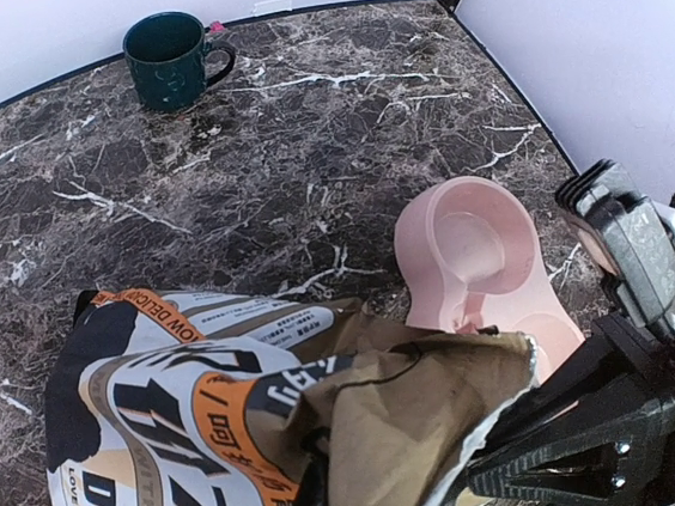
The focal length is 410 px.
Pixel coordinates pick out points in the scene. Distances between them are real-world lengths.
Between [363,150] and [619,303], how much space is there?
1.230 ft

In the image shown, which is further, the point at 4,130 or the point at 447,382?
the point at 4,130

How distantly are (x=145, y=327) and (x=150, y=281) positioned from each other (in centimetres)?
18.8

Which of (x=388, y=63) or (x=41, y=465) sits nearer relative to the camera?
(x=41, y=465)

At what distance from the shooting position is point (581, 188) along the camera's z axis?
113mm

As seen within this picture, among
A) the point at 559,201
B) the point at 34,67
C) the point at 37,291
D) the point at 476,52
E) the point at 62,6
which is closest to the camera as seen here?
the point at 559,201

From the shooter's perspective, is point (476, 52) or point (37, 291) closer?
point (37, 291)

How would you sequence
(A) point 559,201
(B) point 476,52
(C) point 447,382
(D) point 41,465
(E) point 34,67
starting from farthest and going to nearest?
(B) point 476,52 → (E) point 34,67 → (D) point 41,465 → (A) point 559,201 → (C) point 447,382

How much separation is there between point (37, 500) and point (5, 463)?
0.048 meters

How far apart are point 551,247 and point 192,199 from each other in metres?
0.426

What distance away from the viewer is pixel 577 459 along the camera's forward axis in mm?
140

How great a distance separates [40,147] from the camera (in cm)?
38.0

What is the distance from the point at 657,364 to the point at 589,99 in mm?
549

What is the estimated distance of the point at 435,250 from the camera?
0.374 metres

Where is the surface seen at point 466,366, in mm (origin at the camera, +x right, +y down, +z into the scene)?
(32, 28, 95)

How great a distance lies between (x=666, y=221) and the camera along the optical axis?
0.330ft

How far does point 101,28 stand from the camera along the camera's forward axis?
1.361 ft

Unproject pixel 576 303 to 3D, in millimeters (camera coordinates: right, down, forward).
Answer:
(298, 61, 451)

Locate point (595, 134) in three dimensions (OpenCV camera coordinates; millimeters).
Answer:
(400, -183, 533)

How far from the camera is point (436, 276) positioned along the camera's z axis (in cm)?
37.3

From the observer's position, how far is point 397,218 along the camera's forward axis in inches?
17.23

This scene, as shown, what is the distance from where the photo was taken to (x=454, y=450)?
75mm

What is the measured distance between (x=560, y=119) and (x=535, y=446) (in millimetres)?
610
